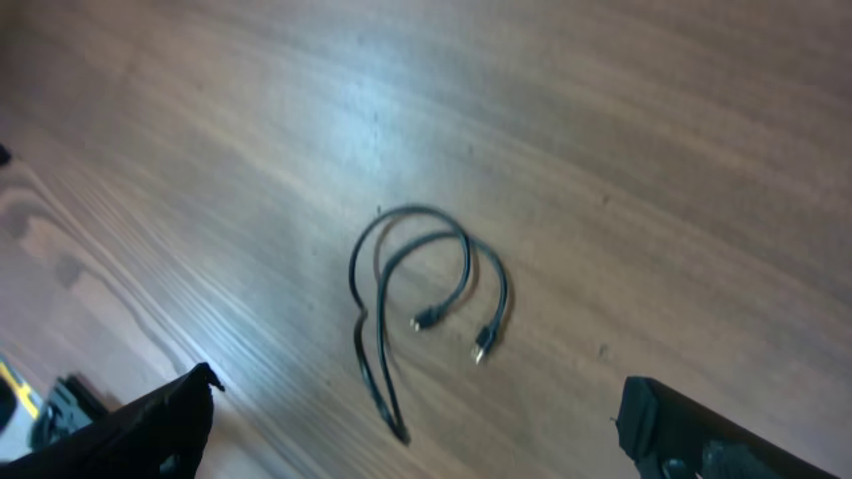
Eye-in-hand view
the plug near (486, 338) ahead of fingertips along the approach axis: 9.6 inches
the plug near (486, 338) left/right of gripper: right
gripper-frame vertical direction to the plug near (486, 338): down
